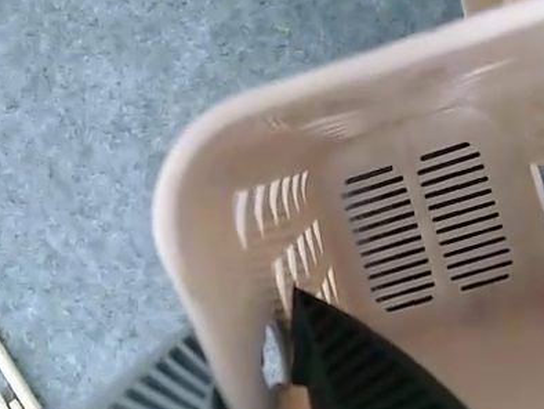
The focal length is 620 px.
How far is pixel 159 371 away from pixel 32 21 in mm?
220

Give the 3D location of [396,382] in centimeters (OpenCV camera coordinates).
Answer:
(2.0, 2.8, 9.8)

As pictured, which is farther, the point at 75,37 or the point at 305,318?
the point at 75,37

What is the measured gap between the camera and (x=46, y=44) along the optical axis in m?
0.276

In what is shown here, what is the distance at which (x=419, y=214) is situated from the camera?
0.221 m

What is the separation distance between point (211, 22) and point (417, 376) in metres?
0.190

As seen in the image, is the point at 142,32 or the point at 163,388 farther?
the point at 142,32

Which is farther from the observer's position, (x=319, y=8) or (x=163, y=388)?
(x=319, y=8)

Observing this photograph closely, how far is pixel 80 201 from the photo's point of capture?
277 mm

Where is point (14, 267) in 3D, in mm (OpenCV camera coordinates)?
(-114, 28, 289)

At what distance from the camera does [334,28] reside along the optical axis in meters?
0.239

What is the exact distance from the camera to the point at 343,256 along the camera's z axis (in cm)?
22.8

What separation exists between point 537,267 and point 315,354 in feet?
0.443

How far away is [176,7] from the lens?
0.258m

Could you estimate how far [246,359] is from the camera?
0.113 meters

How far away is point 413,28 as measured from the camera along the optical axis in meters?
0.230

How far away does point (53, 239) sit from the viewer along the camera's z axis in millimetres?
282

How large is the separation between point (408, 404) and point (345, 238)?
13.6 cm

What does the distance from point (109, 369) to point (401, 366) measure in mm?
205

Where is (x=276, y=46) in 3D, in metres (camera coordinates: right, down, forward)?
(0.002, -0.062, 0.247)

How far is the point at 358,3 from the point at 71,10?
12.2 centimetres
